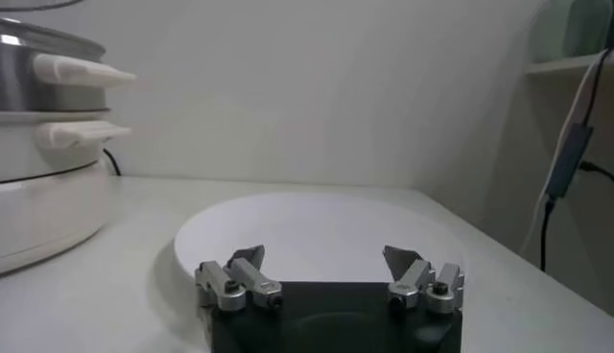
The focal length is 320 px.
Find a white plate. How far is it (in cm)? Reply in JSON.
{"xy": [322, 233], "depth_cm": 43.3}
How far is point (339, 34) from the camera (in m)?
0.634
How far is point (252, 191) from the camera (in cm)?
61.5
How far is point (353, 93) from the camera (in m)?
0.664
